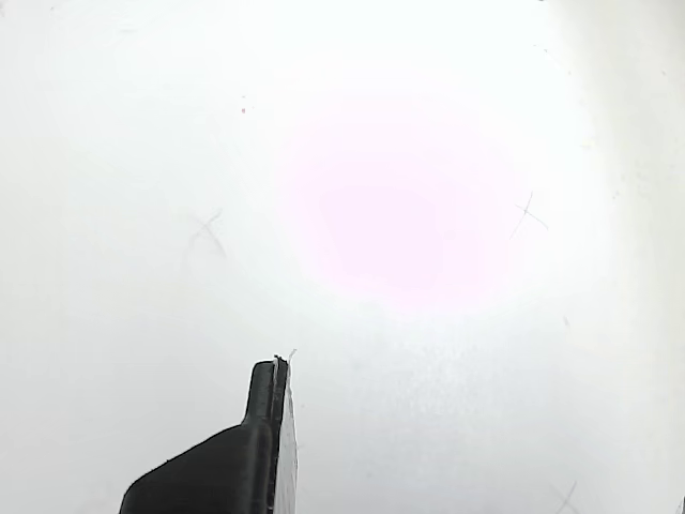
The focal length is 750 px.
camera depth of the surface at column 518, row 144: 11.3in
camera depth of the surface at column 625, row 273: 10.7in
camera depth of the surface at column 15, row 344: 9.5in
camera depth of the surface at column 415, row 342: 10.0in
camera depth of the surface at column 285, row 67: 11.5in
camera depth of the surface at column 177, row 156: 10.9in
